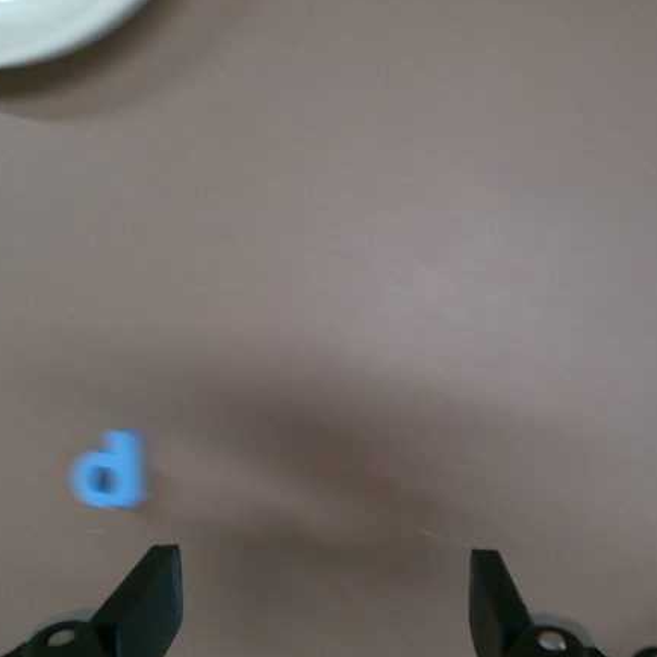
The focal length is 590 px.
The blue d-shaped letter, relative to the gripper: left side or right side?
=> Left.
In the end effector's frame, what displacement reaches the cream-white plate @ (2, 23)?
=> Left by 5.7 inches, then up by 7.6 inches, then forward by 4.3 inches.
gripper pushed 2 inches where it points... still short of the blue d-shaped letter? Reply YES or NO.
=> YES.
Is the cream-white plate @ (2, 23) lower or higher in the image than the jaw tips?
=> Higher.
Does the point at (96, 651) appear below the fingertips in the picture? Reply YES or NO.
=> YES.
